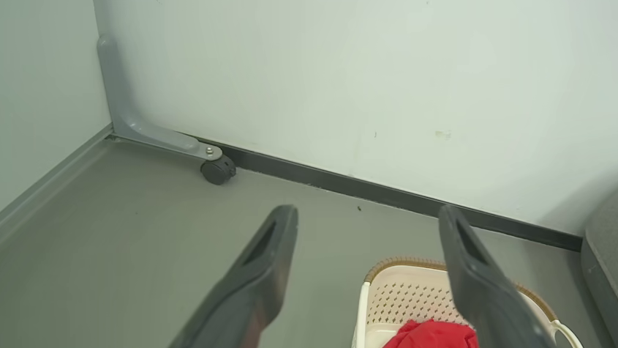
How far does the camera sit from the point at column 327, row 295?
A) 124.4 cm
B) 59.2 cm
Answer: B
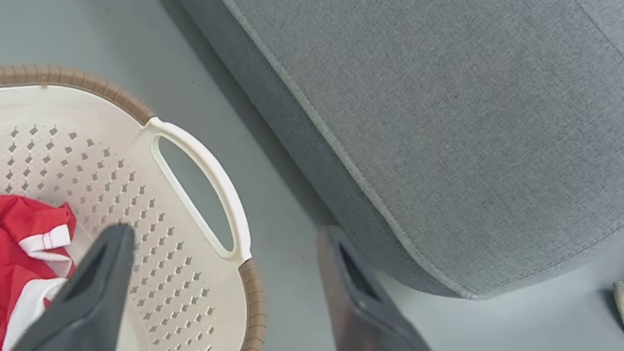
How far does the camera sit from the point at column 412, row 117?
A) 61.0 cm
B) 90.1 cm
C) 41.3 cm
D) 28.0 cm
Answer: C
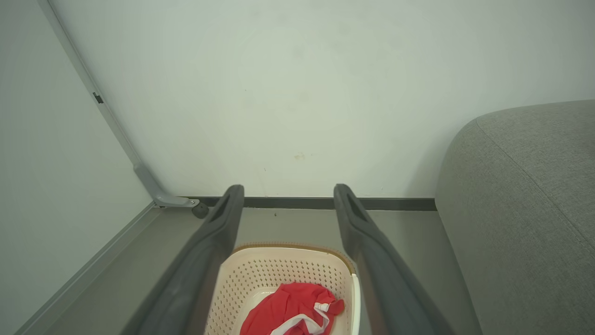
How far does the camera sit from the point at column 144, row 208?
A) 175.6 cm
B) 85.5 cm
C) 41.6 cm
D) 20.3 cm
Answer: B
